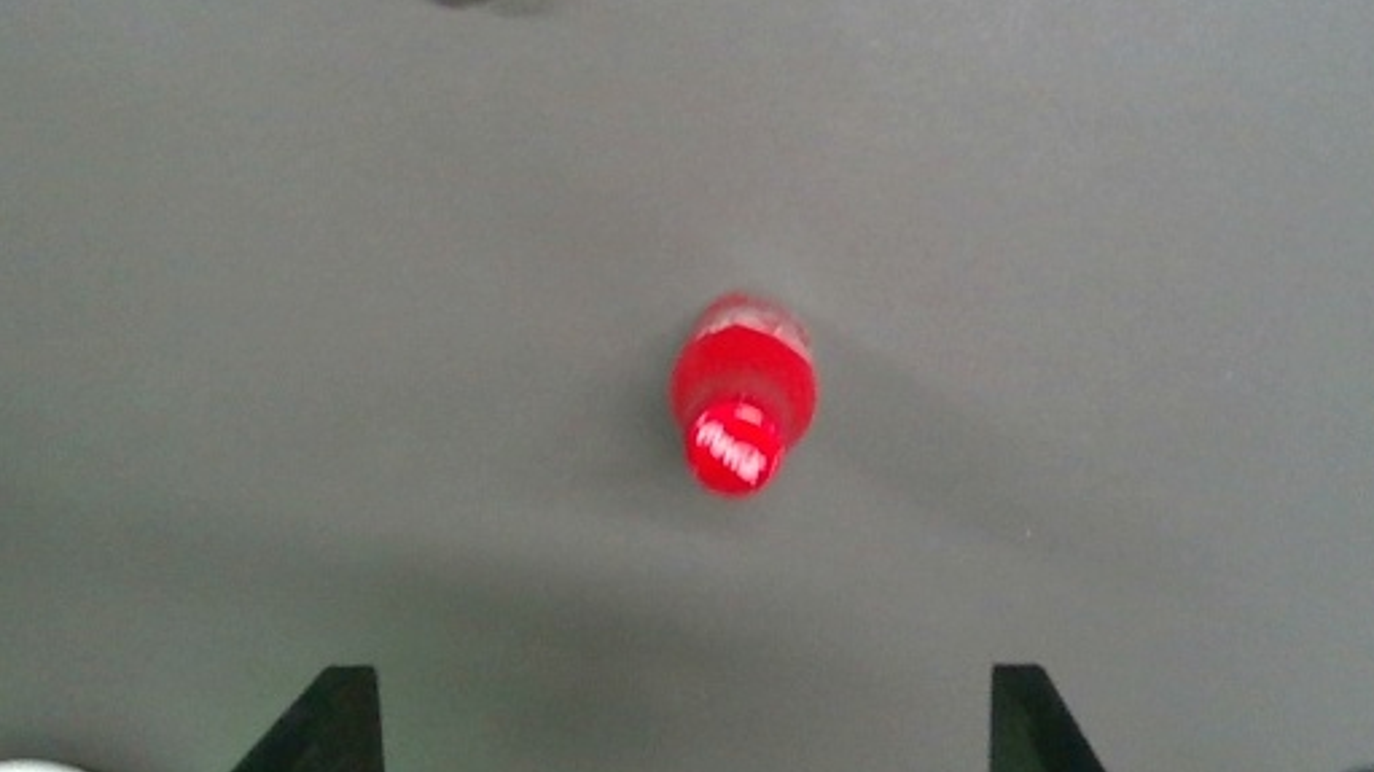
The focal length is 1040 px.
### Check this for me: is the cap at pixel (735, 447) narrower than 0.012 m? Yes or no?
no

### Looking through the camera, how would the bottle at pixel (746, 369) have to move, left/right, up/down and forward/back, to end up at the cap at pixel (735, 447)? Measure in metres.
left: 0.003 m, down: 0.020 m, back: 0.030 m

